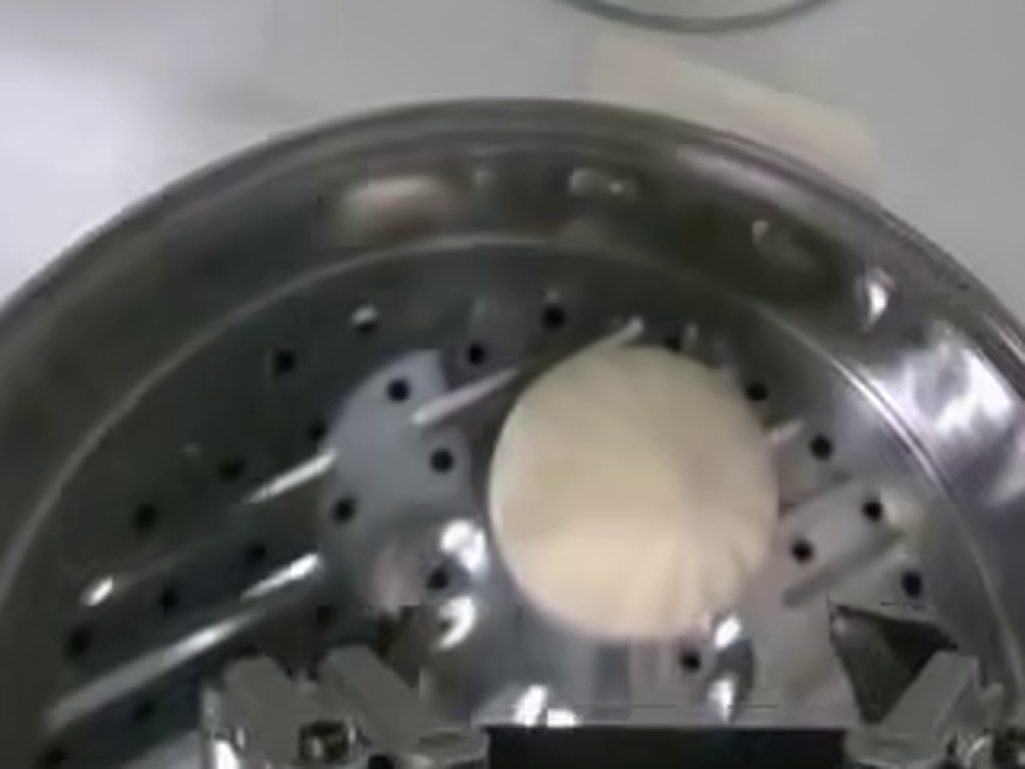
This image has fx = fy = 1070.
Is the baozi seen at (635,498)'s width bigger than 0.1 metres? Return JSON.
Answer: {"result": false}
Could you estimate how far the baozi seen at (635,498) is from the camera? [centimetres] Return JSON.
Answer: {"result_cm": 25.0}
